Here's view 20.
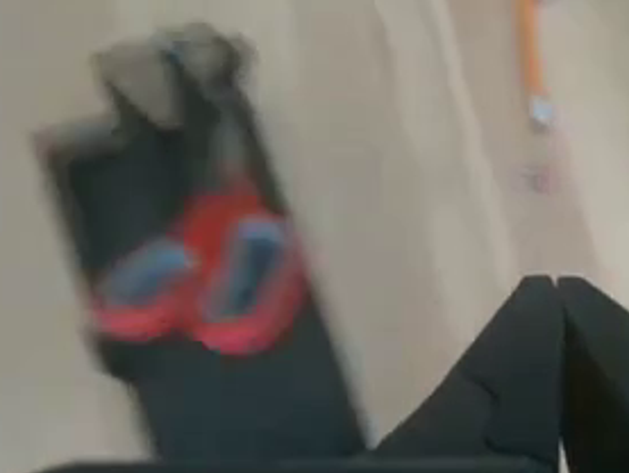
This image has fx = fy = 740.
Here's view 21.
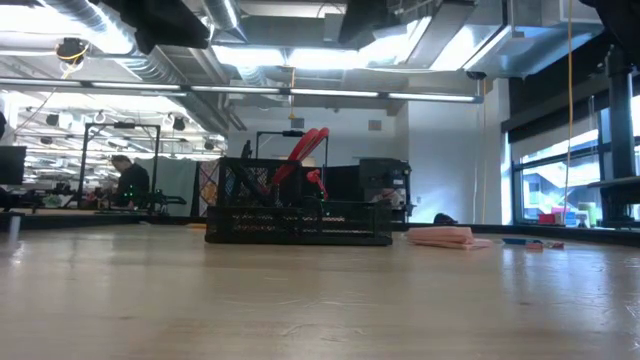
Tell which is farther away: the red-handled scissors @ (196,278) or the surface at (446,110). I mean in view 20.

the surface at (446,110)

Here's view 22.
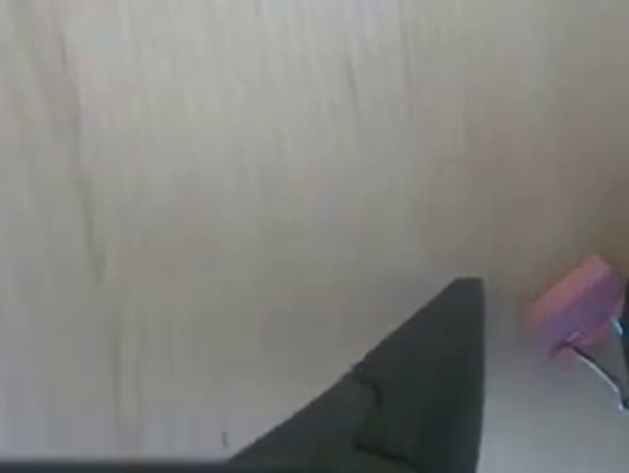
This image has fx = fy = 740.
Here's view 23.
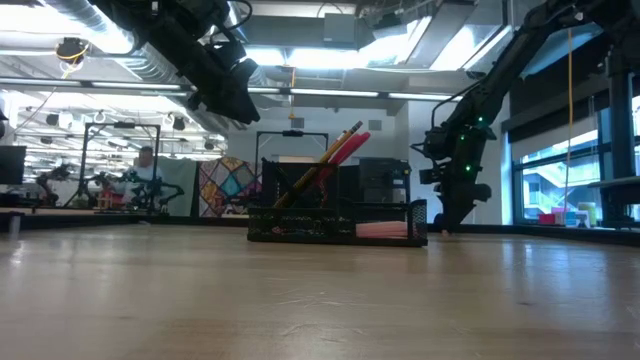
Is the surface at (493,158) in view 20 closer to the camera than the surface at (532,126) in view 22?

no

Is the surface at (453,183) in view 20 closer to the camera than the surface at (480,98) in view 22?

no

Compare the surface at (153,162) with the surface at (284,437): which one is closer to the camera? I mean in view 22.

the surface at (284,437)

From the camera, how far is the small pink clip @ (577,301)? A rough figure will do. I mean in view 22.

10cm

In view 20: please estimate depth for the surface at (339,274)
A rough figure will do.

42cm

